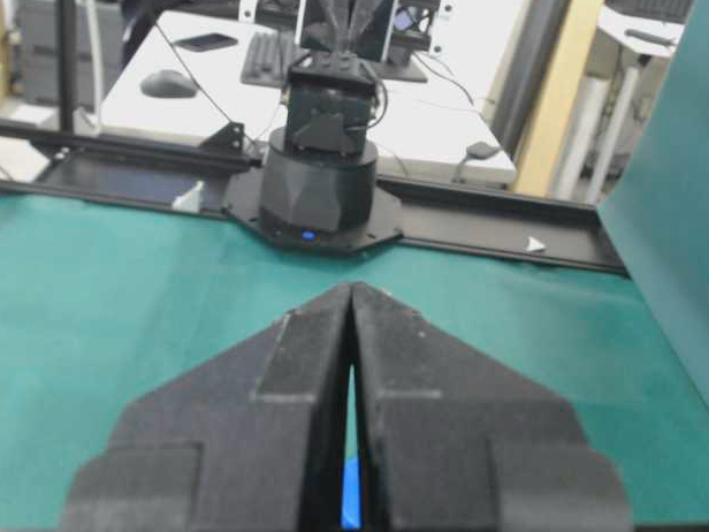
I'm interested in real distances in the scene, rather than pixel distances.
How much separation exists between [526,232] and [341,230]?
0.244 meters

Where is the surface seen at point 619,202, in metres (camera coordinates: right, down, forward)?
(0.288, -0.069, 0.815)

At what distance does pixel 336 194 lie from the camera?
68.6 cm

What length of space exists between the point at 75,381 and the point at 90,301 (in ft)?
0.328

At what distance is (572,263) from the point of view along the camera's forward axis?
797 mm

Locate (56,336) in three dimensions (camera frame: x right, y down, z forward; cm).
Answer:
(-21.5, 5.1, 54.0)

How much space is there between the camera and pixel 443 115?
1.265 metres

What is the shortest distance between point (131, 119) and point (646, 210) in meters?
0.674

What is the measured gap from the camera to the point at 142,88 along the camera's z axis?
3.701 ft

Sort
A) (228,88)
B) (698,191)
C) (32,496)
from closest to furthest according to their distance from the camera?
(32,496) < (698,191) < (228,88)

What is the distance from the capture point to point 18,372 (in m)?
0.500

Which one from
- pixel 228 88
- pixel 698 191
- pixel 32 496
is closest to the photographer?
pixel 32 496

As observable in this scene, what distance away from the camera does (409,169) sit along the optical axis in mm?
1066

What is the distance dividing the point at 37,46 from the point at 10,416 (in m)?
2.504

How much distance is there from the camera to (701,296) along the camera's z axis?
64.1 centimetres

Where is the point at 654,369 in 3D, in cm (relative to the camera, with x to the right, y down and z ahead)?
(26.2, 9.0, 65.3)

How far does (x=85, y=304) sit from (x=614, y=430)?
41.8 centimetres

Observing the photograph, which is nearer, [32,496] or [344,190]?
[32,496]

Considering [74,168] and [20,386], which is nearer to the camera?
[20,386]

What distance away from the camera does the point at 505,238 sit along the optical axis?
82.0cm

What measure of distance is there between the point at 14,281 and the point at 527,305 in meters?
0.451

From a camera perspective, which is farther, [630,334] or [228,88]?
[228,88]

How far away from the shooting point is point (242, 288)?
2.105ft
